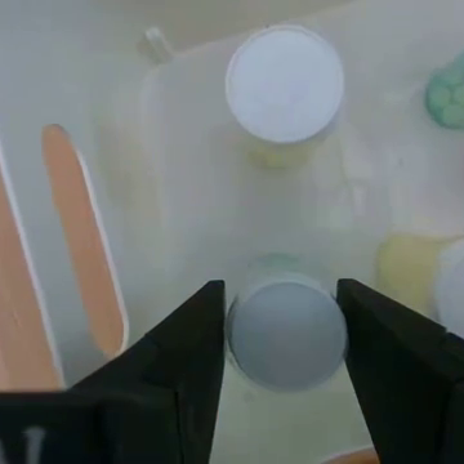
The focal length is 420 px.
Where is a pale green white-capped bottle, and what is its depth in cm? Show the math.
Pixel: (284, 331)
Edge pixels: (227, 322), (344, 322)
Apparent size = 344 - 227 = 117 px
True size ≈ 2.5 cm
Distance from the camera = focal length × true size / apparent size = 420 × 2.5 / 117 = 9.0 cm
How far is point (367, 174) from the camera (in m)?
0.15
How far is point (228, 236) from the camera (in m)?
0.15
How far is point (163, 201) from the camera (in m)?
0.16
